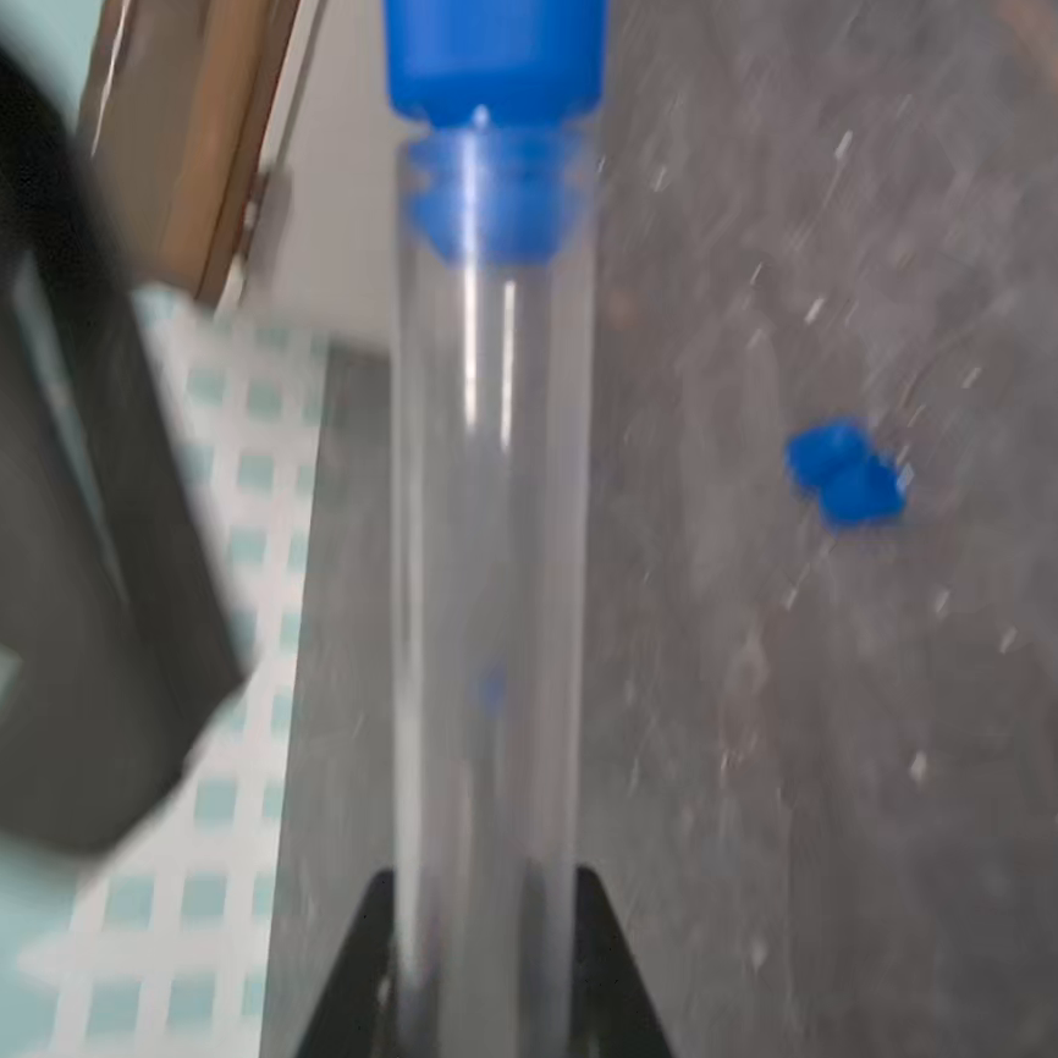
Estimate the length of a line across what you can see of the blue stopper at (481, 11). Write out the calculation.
Physical span ≈ 1.6 cm
Edges: (385, 13), (606, 9)
Apparent span = √((606 − 385)² + (13 − 9)²) = 221 px
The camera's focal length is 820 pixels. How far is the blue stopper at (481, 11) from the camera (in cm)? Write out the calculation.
Depth = focal length × physical span ÷ apparent span = 820 × 1.6 ÷ 221 = 5.9 cm
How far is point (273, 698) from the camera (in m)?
0.65
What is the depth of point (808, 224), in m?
0.28
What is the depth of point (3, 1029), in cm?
51.0
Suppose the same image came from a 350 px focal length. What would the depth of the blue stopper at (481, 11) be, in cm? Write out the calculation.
Depth = focal length × physical span ÷ apparent span = 350 × 1.6 ÷ 221 = 2.5 cm
